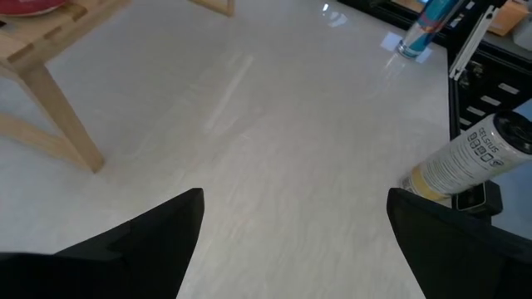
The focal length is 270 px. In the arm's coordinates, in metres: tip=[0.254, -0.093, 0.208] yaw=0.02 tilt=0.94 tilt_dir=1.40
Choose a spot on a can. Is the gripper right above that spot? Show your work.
Can: at (490, 149)
Going straight down, the gripper lands at: (226, 275)
Error right in the picture ≈ 0.237 m
Error up in the picture ≈ 0.103 m
Picture right, in the arm's axes = (cos(yaw), sin(yaw)) = (cos(0.02), sin(0.02)) = (1.000, 0.020)
Picture up, in the arm's axes = (-sin(yaw), cos(yaw)) = (-0.020, 1.000)
Move = error right * picture right + error up * picture up = 0.237 * (1.000, 0.020) + 0.103 * (-0.020, 1.000) = (0.235, 0.108) m
Goal = tip + move = (0.254, -0.093) + (0.235, 0.108) = (0.489, 0.015) m
Length of the move = sqrt(0.235^2 + 0.108^2) = 0.259 m
Lined up (within 0.02 m)? 0.259 >= 0.02, so no
